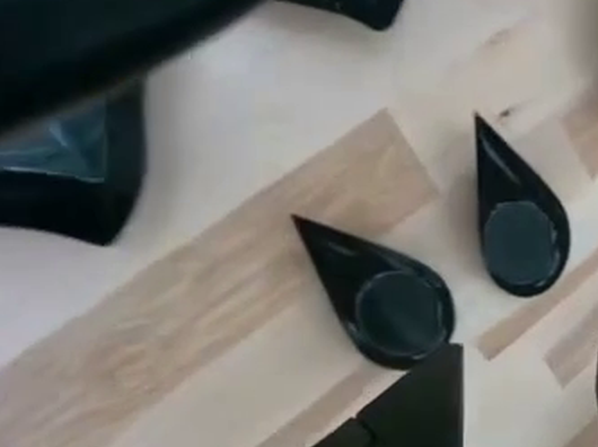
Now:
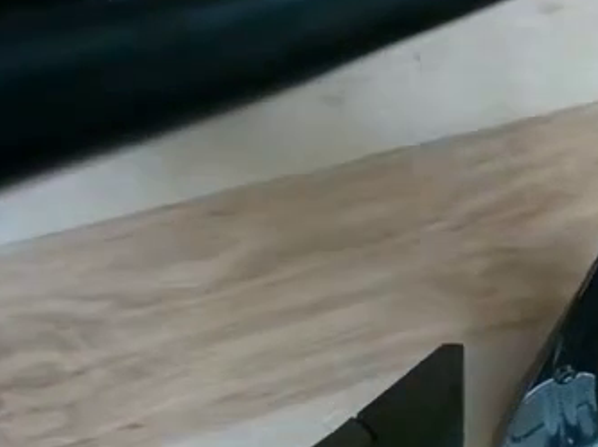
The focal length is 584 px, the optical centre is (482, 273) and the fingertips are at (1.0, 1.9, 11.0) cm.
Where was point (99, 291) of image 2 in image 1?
[137, 313]
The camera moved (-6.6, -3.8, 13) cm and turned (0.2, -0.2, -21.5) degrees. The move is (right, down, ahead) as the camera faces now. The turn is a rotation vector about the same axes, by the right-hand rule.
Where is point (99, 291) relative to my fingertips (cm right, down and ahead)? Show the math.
Match in image 1: (137, 313)
Lens distortion: small
Without the rotation = (137, 313) rotated by (-0.2, 0.2, 21.5) degrees = (149, 186)
Shift in y = 186 - 291 = -105 px
Pixels from centre = 186 - 273 = -87 px
Depth = (focal length × move down - pixels from centre × move ahead) / shift = (584 × (-3.8) - (-87) × 13) / (-105) = (-2219.2 - (-1131)) / (-105) = -1088.2 / (-105) = 10.4 cm
Right of the camera = (x - centre x) × depth / focal length = (99 - 482) × 10.4 / 584 = -6.8 cm
Down from the camera = (y - centre y) × depth / focal length = (291 - 273) × 10.4 / 584 = 0.3 cm
Offset = (right, down, depth) - fingertips = (-6.8, 0.3, 10.4) - (1.0, 1.9, 11.0) = (-7.8, -1.6, -0.6) cm
Between the fingers? no
